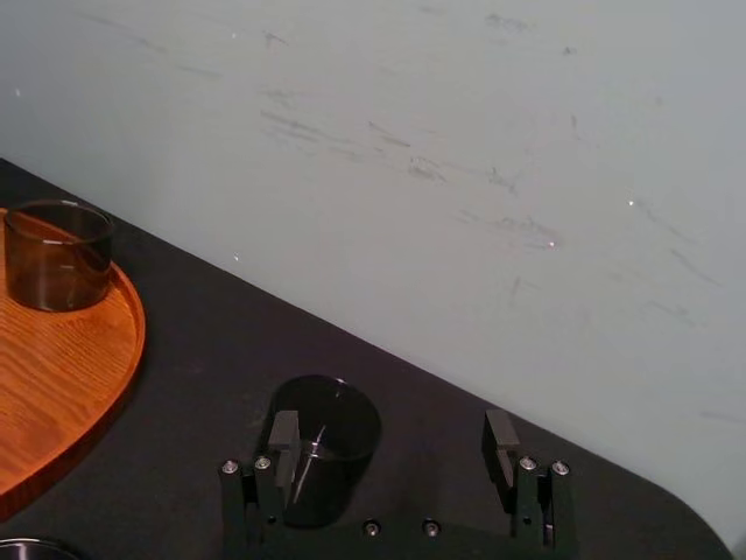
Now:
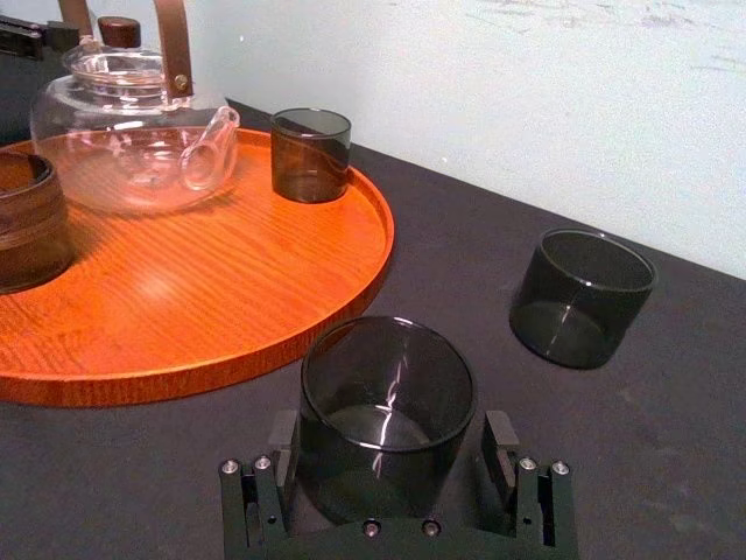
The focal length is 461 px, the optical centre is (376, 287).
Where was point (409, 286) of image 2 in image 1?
[145, 427]
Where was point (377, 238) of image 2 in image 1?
[122, 362]
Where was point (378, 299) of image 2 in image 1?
[98, 448]
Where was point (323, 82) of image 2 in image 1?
[112, 159]
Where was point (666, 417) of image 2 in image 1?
out of view
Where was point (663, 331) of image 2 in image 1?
[406, 470]
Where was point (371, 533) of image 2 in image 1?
on the gripper
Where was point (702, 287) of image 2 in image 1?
[453, 413]
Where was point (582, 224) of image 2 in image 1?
[361, 340]
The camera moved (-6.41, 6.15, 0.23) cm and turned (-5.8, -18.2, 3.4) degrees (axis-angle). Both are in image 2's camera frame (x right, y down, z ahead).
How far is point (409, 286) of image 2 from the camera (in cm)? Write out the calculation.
Same point in image 1: (145, 427)
Lens distortion: small
Corrected for the turn = (145, 427) rotated by (5.8, 18.2, -3.4) degrees = (317, 374)
Disparity in x = 317 - 409 = -92 px
Pixels from centre = 317 - 376 = -59 px
Depth = (focal length · move right - pixels from centre · move ahead) / disparity = (461 · (-6.41) - (-59) · 0.23) / (-92) = (-2955.01 - (-13.57)) / (-92) = -2941.44 / (-92) = 32.0 cm
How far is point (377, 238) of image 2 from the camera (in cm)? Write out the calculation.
Same point in image 1: (122, 362)
Lens distortion: small
Corrected for the turn = (122, 362) rotated by (5.8, 18.2, -3.4) degrees = (294, 318)
Disparity in x = 294 - 377 = -83 px
Pixels from centre = 294 - 376 = -82 px
Depth = (focal length · move right - pixels from centre · move ahead) / disparity = (461 · (-6.41) - (-82) · 0.23) / (-83) = (-2955.01 - (-18.86)) / (-83) = -2936.15 / (-83) = 35.4 cm
